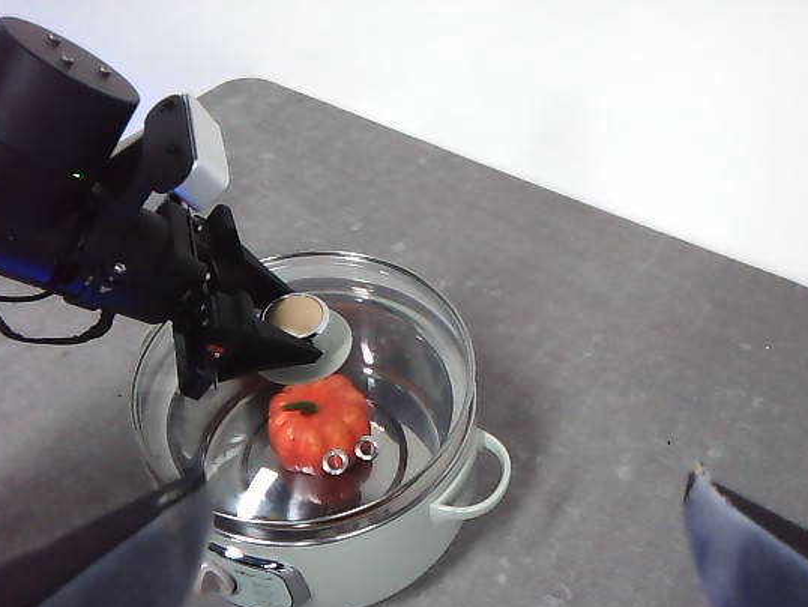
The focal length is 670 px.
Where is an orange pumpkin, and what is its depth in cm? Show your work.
Pixel: (316, 416)
Opposite edges: (269, 438), (368, 413)
Apparent size = sqrt((368 - 269)**2 + (438 - 413)**2) = 102 px
Real size ~ 7.7 cm
Distance from the camera = focal length * real size / apparent size = 670 * 7.7 / 102 = 50.6 cm
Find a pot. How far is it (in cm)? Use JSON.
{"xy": [304, 544], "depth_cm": 41.3}
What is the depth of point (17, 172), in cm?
30.3
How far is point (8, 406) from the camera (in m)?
0.63
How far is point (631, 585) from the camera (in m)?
0.54
